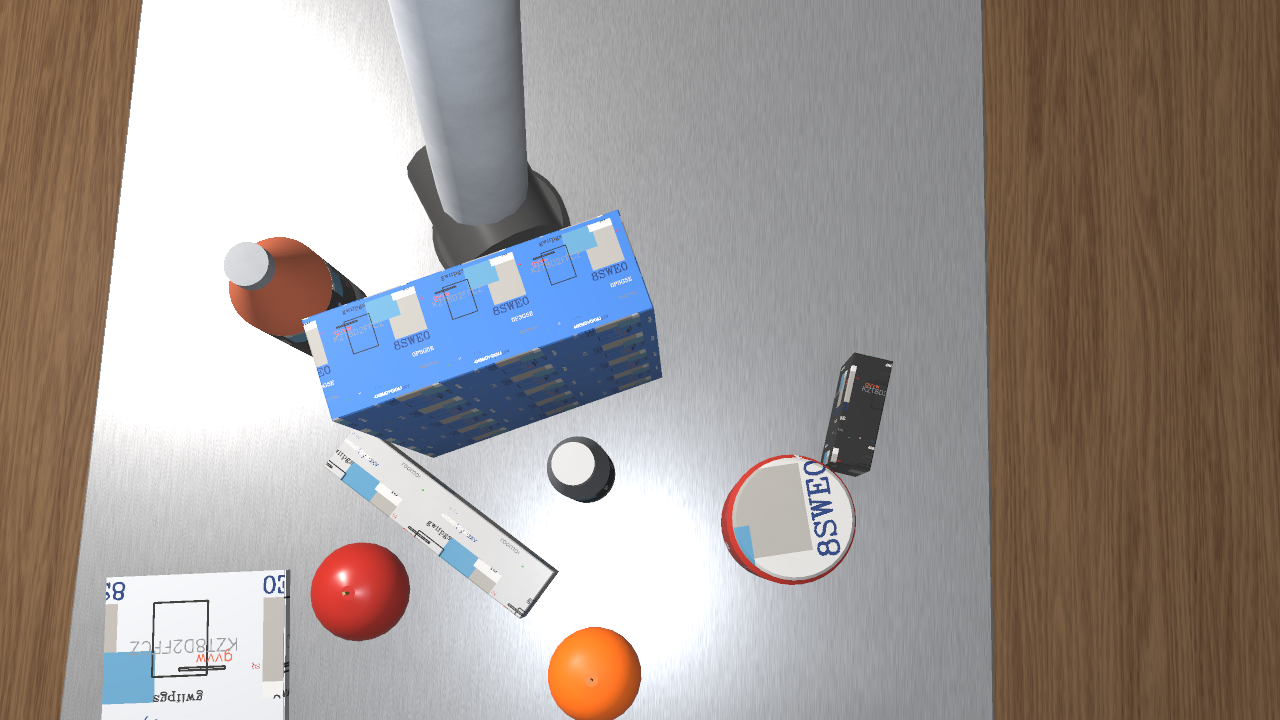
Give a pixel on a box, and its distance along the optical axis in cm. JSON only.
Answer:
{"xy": [443, 521], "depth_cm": 85.8}

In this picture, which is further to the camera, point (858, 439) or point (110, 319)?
point (110, 319)

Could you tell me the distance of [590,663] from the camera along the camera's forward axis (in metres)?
0.810

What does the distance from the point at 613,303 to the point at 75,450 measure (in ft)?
4.415

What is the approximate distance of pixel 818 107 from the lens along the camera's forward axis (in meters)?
0.939

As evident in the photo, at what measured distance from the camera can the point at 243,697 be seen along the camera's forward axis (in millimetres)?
866

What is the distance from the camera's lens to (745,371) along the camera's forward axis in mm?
904

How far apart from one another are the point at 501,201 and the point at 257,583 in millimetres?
370

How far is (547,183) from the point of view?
902 mm

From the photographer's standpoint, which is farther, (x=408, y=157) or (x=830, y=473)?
(x=408, y=157)

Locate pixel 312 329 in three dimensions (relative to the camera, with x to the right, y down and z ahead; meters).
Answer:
(-0.189, -0.018, 0.650)

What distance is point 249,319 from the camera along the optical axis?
788mm

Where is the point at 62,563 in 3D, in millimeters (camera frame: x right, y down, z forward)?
(-852, 300, 1664)

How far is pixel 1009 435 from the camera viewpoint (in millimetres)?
1642

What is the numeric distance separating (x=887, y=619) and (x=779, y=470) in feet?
0.653

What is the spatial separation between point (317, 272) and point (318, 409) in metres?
0.161

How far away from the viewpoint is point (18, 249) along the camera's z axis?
1747 mm

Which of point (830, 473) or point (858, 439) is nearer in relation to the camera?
point (830, 473)
